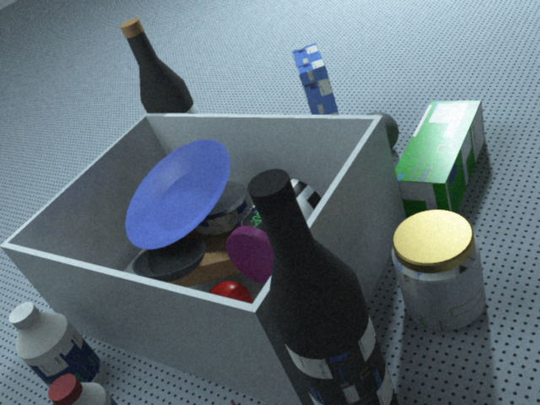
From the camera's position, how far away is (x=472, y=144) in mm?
767

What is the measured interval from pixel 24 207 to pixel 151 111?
0.440 metres

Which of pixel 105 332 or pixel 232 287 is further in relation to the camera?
pixel 105 332

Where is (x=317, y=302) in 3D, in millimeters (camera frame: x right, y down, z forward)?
(35, 74, 412)

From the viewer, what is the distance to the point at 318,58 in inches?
32.27

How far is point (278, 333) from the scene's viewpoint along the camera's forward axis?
0.508 metres

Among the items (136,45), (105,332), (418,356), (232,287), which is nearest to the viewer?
(418,356)

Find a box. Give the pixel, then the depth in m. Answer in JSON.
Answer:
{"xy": [441, 157], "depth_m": 0.719}

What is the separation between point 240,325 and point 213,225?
0.795 ft

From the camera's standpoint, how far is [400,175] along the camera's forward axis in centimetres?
71.7

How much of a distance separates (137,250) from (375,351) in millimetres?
509

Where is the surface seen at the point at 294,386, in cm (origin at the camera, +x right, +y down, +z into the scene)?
(2.4, 18.0, 54.2)

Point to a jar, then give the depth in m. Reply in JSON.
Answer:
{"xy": [439, 269], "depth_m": 0.542}

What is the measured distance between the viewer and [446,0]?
1260 mm

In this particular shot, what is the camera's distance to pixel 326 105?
83.2 centimetres

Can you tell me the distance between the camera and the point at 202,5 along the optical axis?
185.7cm

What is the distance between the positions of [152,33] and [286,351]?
149.7 centimetres

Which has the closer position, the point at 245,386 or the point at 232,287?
the point at 245,386

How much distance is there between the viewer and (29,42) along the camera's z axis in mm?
2236
